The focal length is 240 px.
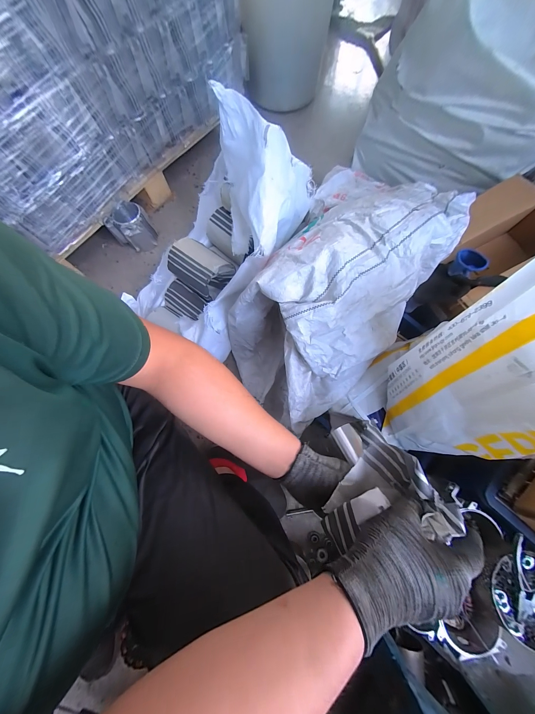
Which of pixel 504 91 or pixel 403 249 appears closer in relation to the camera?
pixel 403 249

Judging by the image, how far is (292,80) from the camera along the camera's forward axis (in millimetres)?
1039

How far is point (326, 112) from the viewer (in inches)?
44.62

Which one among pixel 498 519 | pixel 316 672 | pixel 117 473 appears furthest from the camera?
pixel 498 519

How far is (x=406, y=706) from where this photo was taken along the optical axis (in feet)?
0.965

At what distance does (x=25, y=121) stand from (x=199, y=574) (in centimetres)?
102.7

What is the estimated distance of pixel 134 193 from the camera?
0.879 metres

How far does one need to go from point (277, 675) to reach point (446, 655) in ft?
2.561

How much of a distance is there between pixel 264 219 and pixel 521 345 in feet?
1.686

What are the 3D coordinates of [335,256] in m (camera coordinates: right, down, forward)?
(0.125, -0.185, 0.440)

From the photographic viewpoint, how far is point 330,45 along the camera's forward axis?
1.176 m

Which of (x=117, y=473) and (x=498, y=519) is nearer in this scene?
(x=117, y=473)

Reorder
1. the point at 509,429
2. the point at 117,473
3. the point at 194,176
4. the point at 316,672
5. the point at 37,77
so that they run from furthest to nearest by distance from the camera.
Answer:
the point at 194,176, the point at 37,77, the point at 509,429, the point at 117,473, the point at 316,672

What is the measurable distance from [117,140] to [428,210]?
91.9cm

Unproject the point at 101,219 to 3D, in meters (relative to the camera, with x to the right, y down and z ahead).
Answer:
(-0.571, -0.472, 0.822)

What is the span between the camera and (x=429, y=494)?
0.269m

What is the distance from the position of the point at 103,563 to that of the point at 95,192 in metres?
0.991

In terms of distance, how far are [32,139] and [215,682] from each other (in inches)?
42.12

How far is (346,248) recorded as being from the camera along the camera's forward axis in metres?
0.445

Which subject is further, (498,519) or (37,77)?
(37,77)

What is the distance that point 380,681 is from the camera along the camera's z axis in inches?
13.02

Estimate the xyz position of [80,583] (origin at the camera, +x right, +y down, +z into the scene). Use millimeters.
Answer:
(-174, 212, 223)

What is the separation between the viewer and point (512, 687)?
0.577 metres
